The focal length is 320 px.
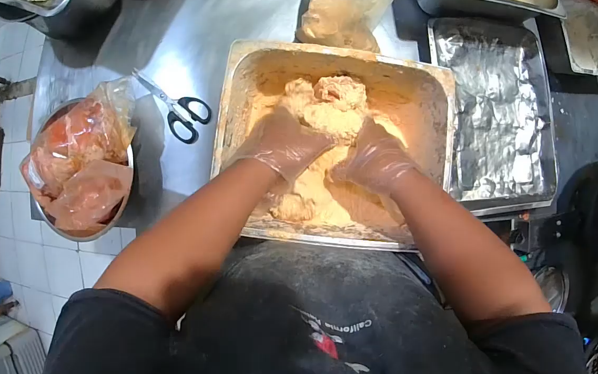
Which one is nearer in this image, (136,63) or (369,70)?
(369,70)

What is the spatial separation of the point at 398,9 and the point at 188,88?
44.3cm

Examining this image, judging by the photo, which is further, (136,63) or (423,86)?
(136,63)

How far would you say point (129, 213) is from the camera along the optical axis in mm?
555

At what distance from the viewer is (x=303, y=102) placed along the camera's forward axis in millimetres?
480

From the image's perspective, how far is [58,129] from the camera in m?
0.422

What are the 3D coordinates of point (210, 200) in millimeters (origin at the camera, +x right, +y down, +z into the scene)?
(-96, 16, 341)

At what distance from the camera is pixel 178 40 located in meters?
0.549

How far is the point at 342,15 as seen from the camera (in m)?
0.460

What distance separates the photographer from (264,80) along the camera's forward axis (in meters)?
0.502

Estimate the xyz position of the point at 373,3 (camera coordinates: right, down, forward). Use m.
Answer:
(0.119, -0.289, 0.441)

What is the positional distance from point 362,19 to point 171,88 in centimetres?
36.5

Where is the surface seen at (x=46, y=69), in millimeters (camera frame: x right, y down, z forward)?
(-583, -259, 535)

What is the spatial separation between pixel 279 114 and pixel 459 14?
17.11 inches

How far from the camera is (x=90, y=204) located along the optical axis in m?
0.460

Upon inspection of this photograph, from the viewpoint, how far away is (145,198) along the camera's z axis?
0.551 metres

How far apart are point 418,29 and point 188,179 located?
0.533m

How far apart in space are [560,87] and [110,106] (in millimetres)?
1229

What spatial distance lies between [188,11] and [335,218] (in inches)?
19.22

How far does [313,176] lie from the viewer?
0.472 m
